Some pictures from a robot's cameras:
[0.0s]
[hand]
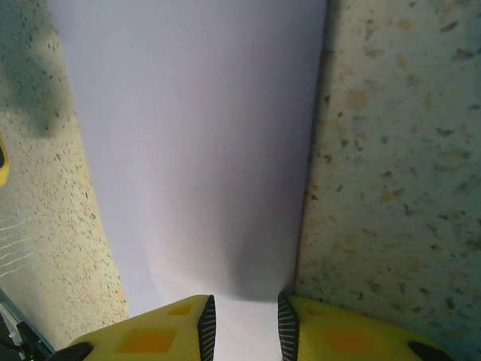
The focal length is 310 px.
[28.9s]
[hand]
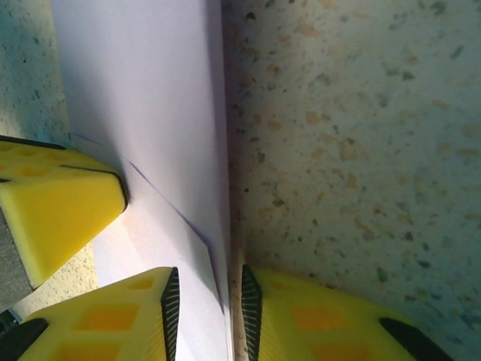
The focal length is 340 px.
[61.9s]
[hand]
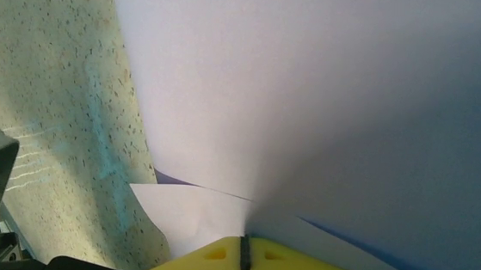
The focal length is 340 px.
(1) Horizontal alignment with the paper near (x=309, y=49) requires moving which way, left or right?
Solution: Right.
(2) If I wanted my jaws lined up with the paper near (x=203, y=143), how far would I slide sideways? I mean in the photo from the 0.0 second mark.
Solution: Left by 1.3 centimeters.
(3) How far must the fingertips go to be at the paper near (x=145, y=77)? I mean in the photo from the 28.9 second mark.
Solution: Approximately 6.0 centimeters.
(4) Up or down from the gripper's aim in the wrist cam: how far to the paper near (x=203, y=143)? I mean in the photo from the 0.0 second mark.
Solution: Up by 4.6 centimeters.
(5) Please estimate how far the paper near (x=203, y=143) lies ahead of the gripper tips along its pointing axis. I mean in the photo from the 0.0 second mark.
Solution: Approximately 1.8 centimeters.
